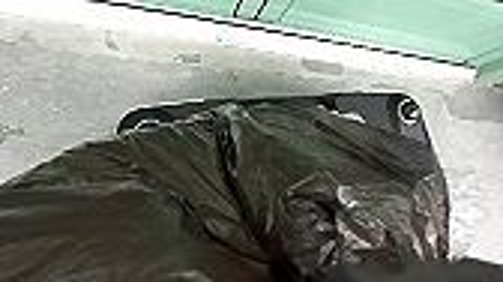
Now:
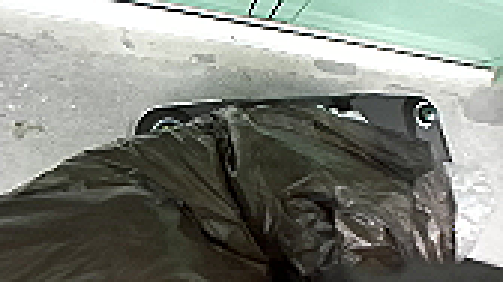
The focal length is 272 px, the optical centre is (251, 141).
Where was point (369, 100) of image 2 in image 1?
[354, 98]
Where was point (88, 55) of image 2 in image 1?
[70, 57]
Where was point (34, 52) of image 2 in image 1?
[15, 55]
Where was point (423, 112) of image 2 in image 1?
[406, 109]
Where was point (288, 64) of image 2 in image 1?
[275, 64]
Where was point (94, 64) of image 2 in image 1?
[77, 66]
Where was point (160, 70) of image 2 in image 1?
[145, 71]
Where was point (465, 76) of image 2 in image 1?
[449, 74]
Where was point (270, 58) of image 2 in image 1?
[256, 58]
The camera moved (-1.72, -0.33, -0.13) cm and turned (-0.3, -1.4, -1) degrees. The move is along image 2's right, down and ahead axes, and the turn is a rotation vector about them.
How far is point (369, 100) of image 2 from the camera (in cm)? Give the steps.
Match in image 1: (354, 98)
Lens distortion: small
Corrected for the turn = (354, 98) rotated by (0.3, 1.4, 1) degrees = (363, 98)
Shift in x = 363 - 369 = -6 px, too small to triangulate
Depth by eye ~ 59.1 cm
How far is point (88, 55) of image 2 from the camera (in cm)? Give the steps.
Match in image 1: (70, 57)
Lens distortion: small
Corrected for the turn = (70, 57) rotated by (0.3, 1.4, 1) degrees = (81, 54)
Shift in x = 81 - 88 = -7 px, too small to triangulate
Depth by eye ~ 70.7 cm
